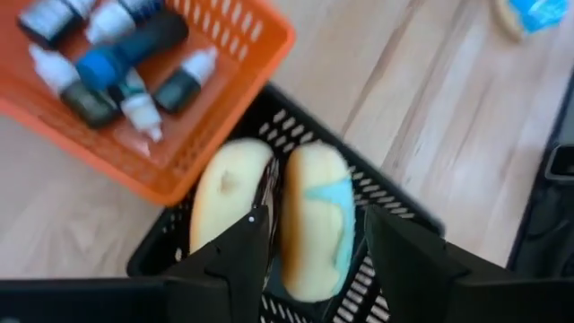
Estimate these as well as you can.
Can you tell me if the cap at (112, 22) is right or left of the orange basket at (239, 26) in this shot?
left
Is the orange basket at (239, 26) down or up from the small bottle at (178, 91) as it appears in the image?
up
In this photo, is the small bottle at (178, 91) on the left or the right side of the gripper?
left
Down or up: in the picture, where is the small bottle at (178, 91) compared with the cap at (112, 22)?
down
